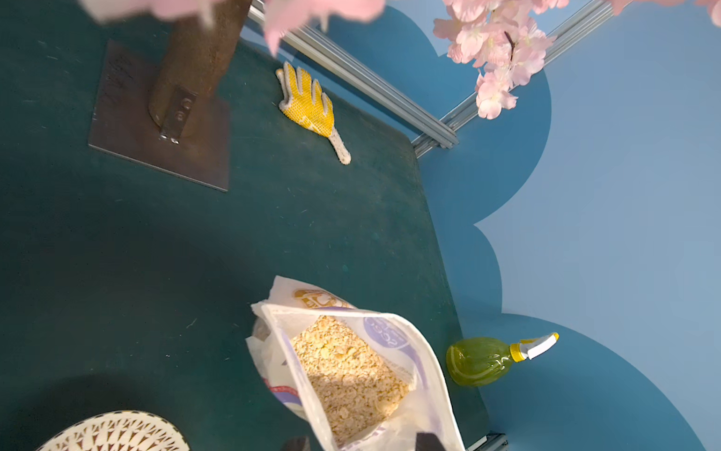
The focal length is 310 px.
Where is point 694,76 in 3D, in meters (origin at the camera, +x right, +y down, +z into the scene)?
(0.550, -0.228, 0.539)

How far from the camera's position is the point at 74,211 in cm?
29.5

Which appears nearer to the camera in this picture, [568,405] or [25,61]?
[25,61]

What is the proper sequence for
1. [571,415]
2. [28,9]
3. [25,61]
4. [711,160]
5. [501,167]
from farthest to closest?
[501,167] > [571,415] > [711,160] > [28,9] > [25,61]

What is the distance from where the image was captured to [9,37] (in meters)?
0.316

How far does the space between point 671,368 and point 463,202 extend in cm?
46.8

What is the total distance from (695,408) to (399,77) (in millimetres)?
757

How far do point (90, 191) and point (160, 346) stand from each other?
0.508ft

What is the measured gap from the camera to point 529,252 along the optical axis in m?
0.660

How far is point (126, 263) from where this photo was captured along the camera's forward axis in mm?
306

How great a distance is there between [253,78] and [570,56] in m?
0.614

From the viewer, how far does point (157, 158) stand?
14.33 inches

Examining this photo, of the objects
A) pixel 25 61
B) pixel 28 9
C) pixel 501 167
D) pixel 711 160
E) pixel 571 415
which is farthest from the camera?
pixel 501 167

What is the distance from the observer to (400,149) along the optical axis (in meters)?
0.782

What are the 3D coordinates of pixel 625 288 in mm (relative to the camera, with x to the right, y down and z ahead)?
(478, 108, 552)

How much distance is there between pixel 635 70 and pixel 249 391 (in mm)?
797

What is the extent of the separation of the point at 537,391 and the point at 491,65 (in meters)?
0.596

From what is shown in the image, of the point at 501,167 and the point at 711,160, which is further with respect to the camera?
the point at 501,167

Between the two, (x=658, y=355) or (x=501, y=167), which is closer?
(x=658, y=355)

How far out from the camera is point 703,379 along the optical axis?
473 mm

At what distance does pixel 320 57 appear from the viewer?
1.838 feet

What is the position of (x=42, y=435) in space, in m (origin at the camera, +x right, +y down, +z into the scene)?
(-0.240, 0.148, 0.224)

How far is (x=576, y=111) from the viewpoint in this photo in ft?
2.098
